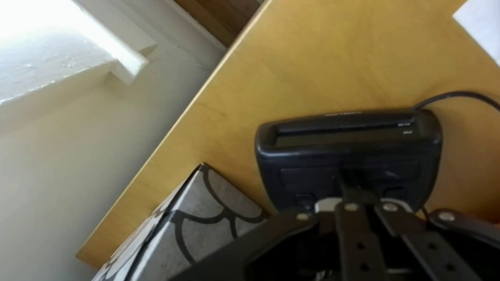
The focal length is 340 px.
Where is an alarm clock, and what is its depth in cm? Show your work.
Pixel: (340, 142)
Opposite edges: (257, 160), (440, 159)
Size in pixels = √((440 − 257)² + (160 − 159)²) = 183 px
Physical size ≈ 9.3 cm
Depth = focal length × physical size / size in pixels = 340 × 9.3 / 183 = 17.3 cm
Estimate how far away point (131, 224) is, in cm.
24.6
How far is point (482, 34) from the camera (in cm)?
17.2
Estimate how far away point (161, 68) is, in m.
0.610
